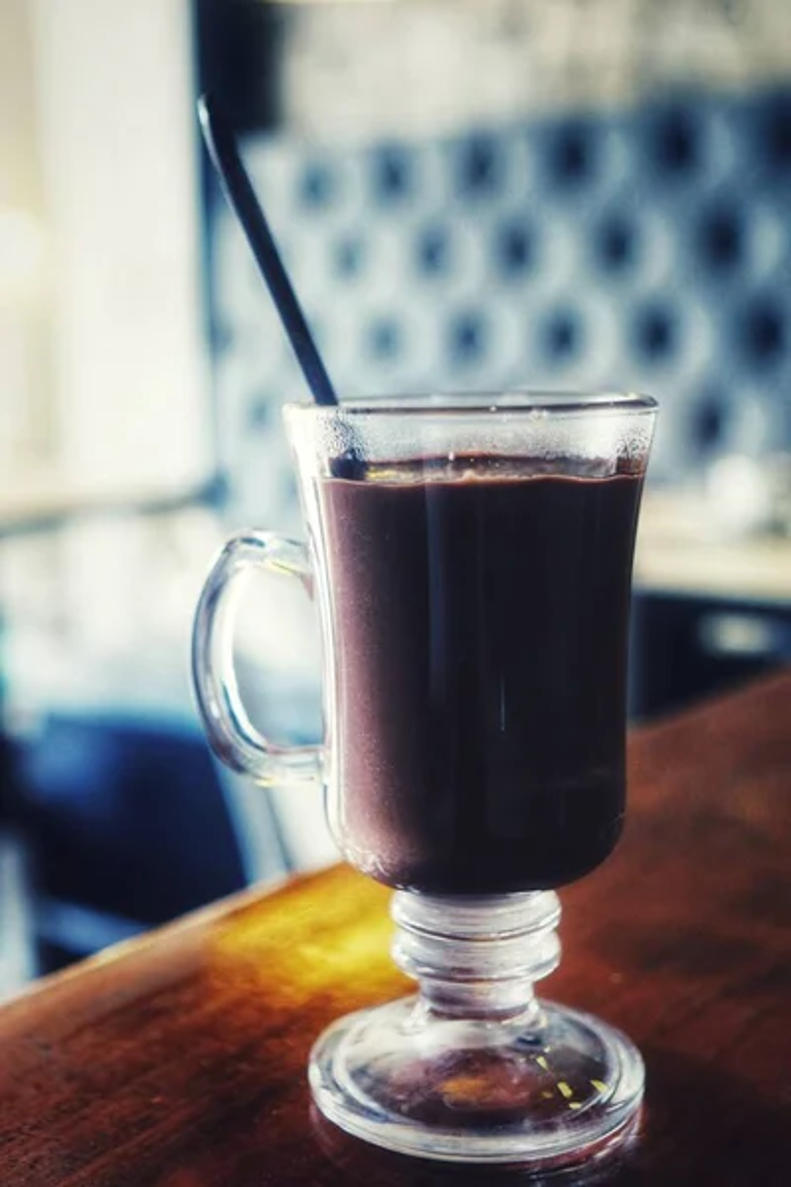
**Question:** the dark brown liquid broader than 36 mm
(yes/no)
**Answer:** yes

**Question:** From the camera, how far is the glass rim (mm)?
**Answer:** 452 mm from the camera.

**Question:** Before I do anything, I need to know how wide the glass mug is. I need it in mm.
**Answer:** About 79 mm.

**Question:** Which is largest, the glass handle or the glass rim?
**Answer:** In real life, the glass rim.

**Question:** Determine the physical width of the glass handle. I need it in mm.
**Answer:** About 29 mm.

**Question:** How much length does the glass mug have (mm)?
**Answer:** 148 mm.

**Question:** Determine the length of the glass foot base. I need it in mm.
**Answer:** About 63 mm.

